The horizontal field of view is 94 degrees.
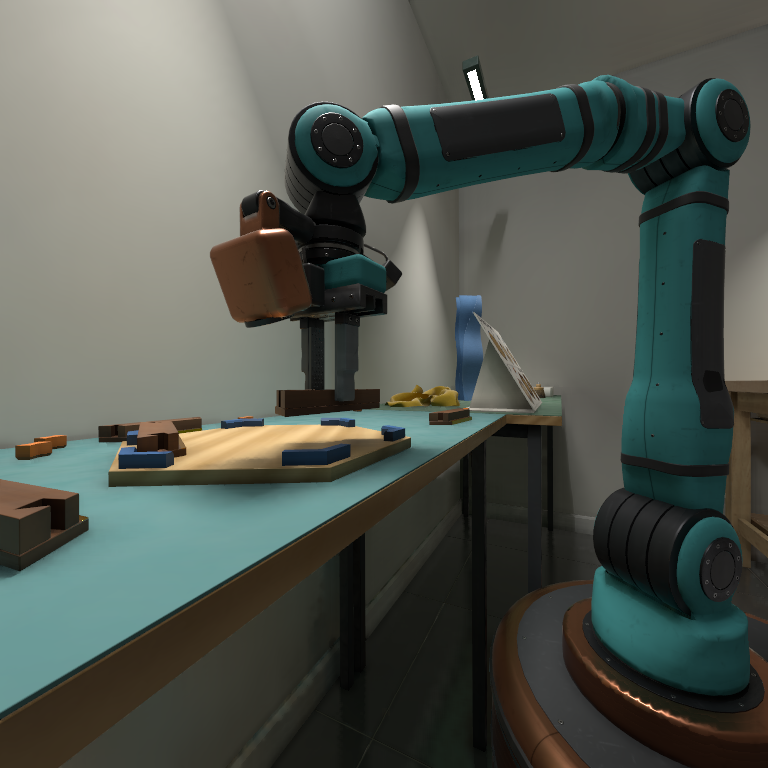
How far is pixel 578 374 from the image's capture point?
2.08m

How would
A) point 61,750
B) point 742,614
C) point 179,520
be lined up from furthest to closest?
point 742,614 > point 179,520 > point 61,750

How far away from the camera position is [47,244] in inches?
18.58

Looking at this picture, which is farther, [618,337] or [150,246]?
[618,337]

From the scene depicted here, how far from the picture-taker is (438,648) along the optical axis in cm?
117.2

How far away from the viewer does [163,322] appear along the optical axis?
1.999 feet

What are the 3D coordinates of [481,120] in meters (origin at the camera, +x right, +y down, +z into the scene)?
(0.104, -0.281, 0.378)

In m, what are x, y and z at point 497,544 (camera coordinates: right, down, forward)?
(0.615, 0.869, 1.924)

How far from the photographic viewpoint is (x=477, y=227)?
2332 millimetres

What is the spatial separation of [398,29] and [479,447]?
1784 millimetres

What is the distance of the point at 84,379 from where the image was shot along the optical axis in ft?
1.67

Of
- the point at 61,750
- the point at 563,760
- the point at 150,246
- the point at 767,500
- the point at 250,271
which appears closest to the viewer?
the point at 61,750

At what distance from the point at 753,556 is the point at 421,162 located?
2479mm

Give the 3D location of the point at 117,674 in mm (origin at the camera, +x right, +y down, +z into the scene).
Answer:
(-79, 86, 105)

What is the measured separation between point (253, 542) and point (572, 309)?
7.561ft

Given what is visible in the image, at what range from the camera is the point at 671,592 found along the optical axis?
1.456 ft

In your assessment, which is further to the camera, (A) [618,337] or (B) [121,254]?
(A) [618,337]

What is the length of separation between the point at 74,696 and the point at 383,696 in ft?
3.93

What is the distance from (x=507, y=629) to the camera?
2.068 feet

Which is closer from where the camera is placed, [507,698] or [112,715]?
[112,715]

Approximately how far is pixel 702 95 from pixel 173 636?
0.76 metres

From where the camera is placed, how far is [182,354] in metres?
0.64

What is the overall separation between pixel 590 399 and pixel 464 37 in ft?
6.57
